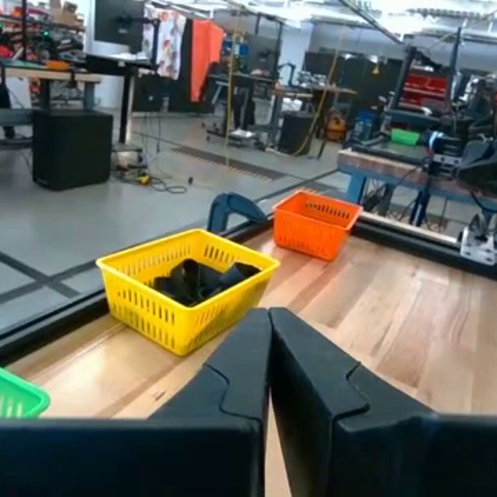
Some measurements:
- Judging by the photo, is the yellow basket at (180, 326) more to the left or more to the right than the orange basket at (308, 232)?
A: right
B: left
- B
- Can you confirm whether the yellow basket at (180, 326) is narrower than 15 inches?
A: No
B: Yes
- B
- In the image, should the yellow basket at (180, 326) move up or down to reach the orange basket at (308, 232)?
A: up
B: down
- A
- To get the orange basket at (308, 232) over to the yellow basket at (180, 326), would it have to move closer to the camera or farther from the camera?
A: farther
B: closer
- B
